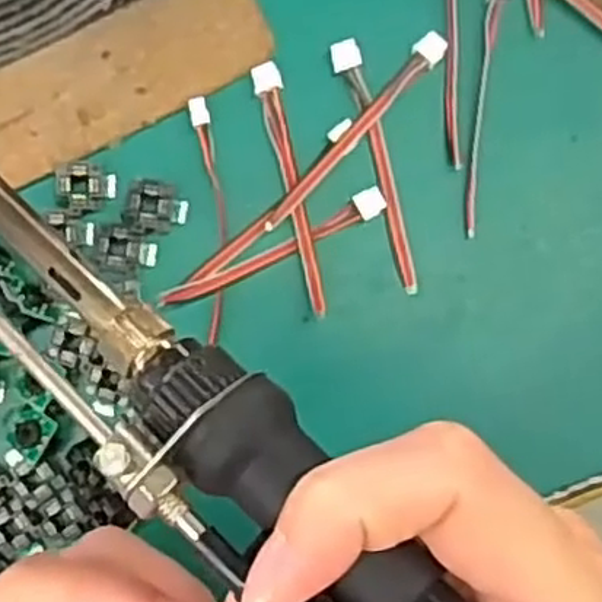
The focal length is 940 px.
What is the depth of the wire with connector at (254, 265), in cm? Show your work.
Endpoints: (164, 305), (382, 197)
Physical size ≈ 7.3 cm
Apparent size = √((382 - 164)² + (305 - 197)²) = 243 px
Distance from the camera = focal length · physical size / apparent size = 940 · 7.3 / 243 = 28.2 cm
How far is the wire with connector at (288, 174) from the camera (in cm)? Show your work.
Endpoints: (263, 63), (314, 315)
Physical size ≈ 7.7 cm
Apparent size = √((314 - 263)² + (315 - 63)²) = 257 px
Distance from the camera = focal length · physical size / apparent size = 940 · 7.7 / 257 = 28.2 cm
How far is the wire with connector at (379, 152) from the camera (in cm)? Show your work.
Endpoints: (340, 41), (414, 294)
Physical size ≈ 7.9 cm
Apparent size = √((414 - 340)² + (294 - 41)²) = 264 px
Distance from the camera = focal length · physical size / apparent size = 940 · 7.9 / 264 = 28.1 cm
